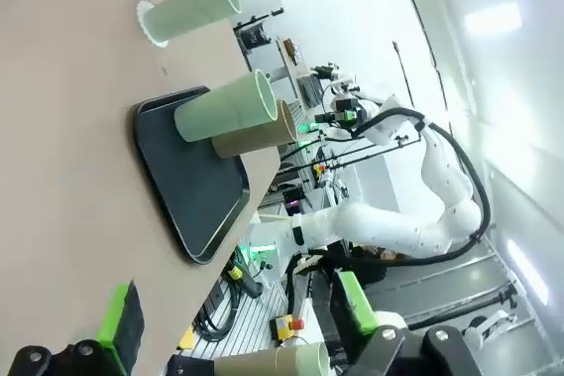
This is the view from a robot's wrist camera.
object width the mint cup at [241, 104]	2.9 inches
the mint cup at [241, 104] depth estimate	21.3 inches
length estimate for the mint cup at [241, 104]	6.7 inches
